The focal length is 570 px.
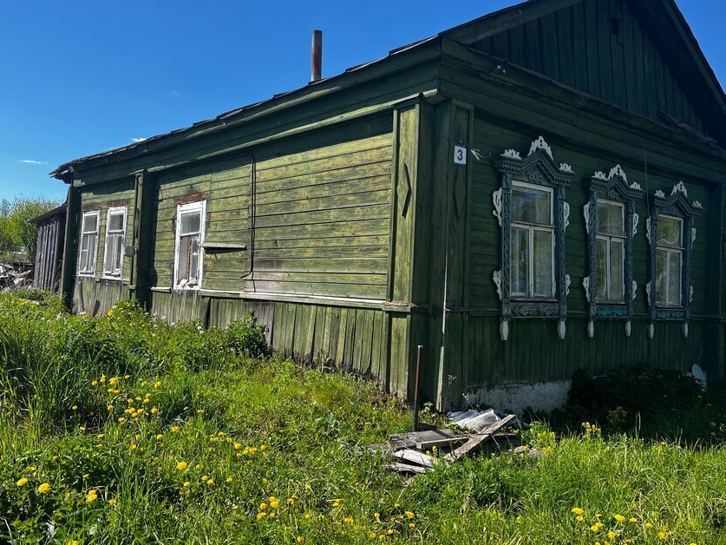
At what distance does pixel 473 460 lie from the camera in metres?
4.43

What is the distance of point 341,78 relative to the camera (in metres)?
6.93

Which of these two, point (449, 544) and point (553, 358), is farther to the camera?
point (553, 358)

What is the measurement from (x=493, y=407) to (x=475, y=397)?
378 millimetres

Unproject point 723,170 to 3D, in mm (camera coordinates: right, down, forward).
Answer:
(6484, -1832, 10449)

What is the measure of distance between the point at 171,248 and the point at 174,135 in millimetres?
2009

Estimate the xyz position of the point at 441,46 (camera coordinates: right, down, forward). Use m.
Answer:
(0.81, -2.32, 5.92)

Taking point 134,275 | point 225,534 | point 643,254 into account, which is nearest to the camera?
point 225,534

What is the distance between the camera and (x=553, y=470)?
4.19m

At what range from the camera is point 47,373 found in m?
4.73

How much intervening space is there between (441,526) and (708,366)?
28.5ft

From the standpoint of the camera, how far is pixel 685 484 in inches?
164

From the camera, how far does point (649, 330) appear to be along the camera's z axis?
8936mm

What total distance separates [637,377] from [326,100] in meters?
5.57

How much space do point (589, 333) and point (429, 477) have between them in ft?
15.7

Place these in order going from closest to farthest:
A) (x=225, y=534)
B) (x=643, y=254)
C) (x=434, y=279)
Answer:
(x=225, y=534) → (x=434, y=279) → (x=643, y=254)

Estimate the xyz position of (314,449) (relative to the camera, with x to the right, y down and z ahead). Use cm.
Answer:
(-39, 143, 460)

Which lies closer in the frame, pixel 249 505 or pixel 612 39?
pixel 249 505

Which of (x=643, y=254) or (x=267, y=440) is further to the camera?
(x=643, y=254)

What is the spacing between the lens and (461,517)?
3.48m

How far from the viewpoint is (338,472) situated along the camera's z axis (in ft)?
13.2

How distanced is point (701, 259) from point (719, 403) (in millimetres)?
3469

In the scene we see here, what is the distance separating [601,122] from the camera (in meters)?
8.17
